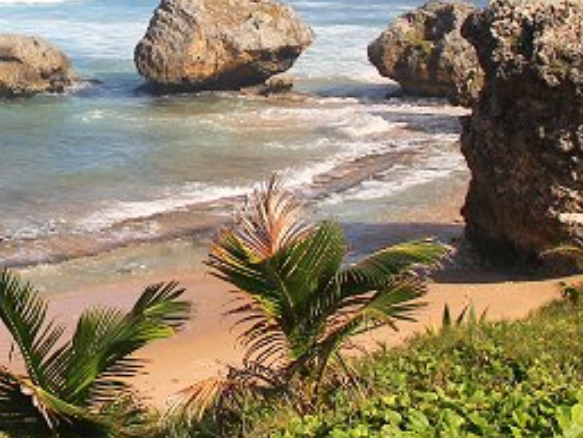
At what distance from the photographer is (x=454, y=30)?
2963 centimetres

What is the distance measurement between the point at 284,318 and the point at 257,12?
23.2 m

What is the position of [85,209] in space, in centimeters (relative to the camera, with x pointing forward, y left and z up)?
(1983, 289, 12)

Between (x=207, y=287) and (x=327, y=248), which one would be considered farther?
(x=207, y=287)

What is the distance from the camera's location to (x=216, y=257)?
334 inches

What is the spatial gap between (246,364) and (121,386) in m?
1.26

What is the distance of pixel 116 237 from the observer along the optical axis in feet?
59.6

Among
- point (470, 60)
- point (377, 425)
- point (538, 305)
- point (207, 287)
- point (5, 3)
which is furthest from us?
point (5, 3)

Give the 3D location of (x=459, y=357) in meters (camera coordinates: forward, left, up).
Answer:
(9.17, -1.03, -0.86)

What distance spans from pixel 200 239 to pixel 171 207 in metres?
2.06

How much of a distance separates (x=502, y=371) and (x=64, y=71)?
954 inches

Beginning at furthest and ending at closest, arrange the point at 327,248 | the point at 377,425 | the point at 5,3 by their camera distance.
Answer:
the point at 5,3 > the point at 327,248 > the point at 377,425

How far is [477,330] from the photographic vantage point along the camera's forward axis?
10.3m

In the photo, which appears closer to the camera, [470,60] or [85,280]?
[85,280]

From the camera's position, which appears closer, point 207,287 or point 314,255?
point 314,255

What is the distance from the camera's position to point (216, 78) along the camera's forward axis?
3098 centimetres

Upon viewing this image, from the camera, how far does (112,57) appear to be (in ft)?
124

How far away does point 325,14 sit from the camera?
52.1 meters

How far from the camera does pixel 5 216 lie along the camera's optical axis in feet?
63.5

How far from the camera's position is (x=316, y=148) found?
25.0 meters

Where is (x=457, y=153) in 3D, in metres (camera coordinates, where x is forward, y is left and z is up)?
(24.33, -2.72, 1.10)

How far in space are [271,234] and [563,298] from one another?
15.3ft

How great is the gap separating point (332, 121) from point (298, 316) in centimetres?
1988
